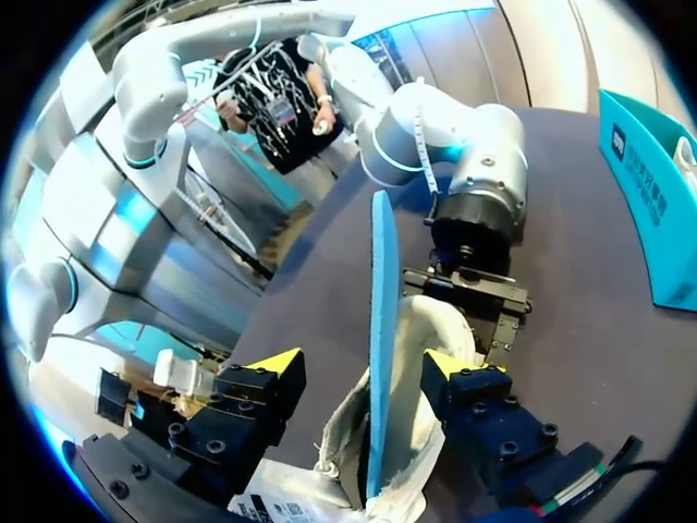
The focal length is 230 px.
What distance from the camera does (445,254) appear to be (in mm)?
200

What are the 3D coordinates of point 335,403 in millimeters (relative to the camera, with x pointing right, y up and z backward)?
(-34, -163, -240)

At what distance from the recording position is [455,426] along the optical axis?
0.063 meters

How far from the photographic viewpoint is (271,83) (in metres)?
0.665

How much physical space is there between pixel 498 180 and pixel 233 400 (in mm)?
263

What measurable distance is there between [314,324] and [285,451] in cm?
19.7

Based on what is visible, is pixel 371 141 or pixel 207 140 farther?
pixel 207 140

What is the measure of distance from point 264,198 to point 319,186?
1.461 metres

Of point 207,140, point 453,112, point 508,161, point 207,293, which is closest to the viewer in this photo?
point 508,161

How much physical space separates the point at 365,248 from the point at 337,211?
0.486 ft

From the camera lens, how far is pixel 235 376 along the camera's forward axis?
0.071 metres

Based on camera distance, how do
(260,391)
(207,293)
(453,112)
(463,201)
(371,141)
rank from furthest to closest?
1. (207,293)
2. (371,141)
3. (453,112)
4. (463,201)
5. (260,391)

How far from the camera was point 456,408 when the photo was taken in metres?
0.067

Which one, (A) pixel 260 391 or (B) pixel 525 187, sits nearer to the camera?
(A) pixel 260 391

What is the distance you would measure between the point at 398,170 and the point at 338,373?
0.937 ft

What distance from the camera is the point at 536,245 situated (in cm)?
22.9

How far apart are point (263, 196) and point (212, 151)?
737 millimetres

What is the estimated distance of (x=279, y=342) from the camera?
33.7 centimetres

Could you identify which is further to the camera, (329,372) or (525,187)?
(329,372)

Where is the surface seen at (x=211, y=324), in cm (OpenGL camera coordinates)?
(-47.1, -17.4, -58.3)

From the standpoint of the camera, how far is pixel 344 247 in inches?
15.41

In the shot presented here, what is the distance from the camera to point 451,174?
376 mm

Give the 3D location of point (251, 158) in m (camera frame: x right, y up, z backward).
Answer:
(-1.063, 1.029, -1.794)
